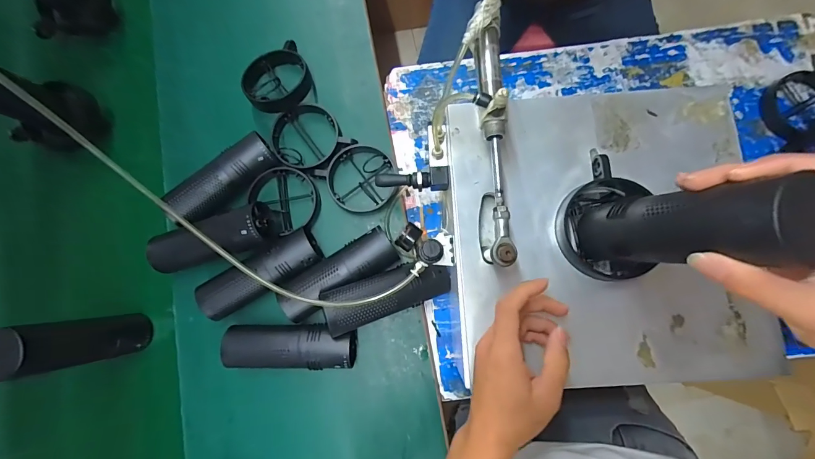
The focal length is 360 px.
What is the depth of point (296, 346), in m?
0.449
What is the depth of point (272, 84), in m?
0.535
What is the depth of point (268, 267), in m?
0.466
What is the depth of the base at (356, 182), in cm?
52.5
